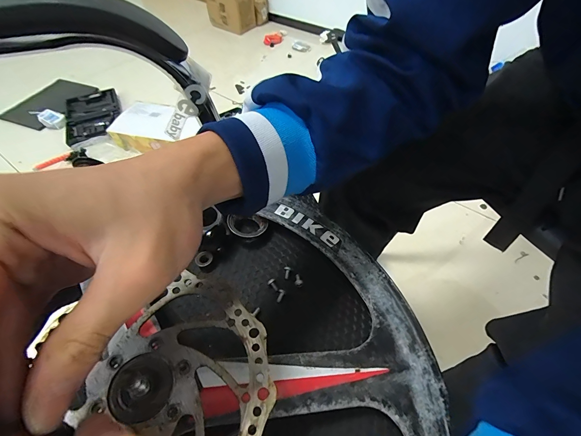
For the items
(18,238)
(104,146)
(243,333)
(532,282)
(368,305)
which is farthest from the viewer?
(104,146)

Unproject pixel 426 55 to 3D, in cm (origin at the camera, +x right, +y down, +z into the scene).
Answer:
(10.2, -12.2, 22.0)

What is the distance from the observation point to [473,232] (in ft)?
2.751

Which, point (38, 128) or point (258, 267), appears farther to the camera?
point (38, 128)

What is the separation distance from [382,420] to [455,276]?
0.669m

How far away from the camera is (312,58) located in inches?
63.01

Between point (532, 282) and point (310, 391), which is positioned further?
point (532, 282)

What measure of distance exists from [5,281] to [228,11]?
1.946 metres

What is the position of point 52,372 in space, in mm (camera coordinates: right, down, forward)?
(-84, 54, 103)

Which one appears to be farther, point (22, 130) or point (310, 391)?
point (22, 130)

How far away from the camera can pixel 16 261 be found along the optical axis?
0.101m

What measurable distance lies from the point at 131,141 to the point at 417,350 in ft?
3.681

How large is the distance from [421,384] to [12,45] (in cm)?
42.9

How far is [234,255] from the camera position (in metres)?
0.312

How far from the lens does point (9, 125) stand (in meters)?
1.196

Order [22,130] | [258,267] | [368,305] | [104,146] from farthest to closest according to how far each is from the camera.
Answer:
[22,130] > [104,146] > [258,267] > [368,305]

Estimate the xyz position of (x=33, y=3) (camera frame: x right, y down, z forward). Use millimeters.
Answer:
(-199, -166, 226)

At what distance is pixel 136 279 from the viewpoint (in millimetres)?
111

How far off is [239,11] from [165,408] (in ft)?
6.366

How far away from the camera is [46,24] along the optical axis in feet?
0.772

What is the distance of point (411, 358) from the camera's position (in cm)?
23.5

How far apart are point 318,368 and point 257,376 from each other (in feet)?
0.196

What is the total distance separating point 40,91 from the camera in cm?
122.4
